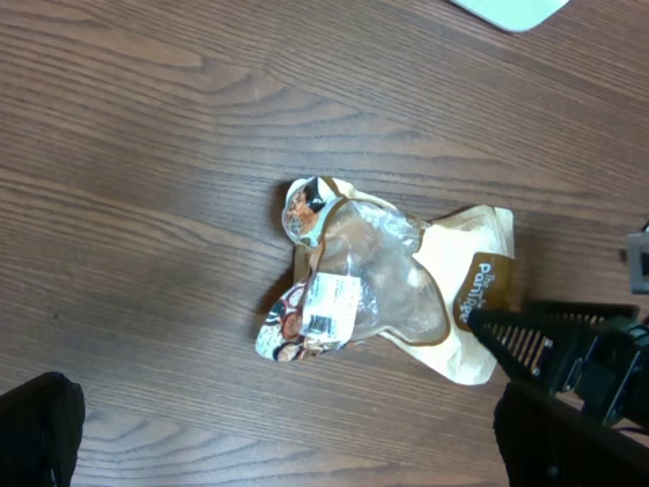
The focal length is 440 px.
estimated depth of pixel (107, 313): 32.1 centimetres
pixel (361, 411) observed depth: 38.1 centimetres
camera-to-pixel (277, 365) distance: 35.9 centimetres
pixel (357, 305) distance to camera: 32.5 centimetres
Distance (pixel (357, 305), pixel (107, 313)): 18.9 centimetres
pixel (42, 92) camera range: 29.9 centimetres
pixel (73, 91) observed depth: 30.4 centimetres
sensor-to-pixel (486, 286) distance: 37.5 centimetres
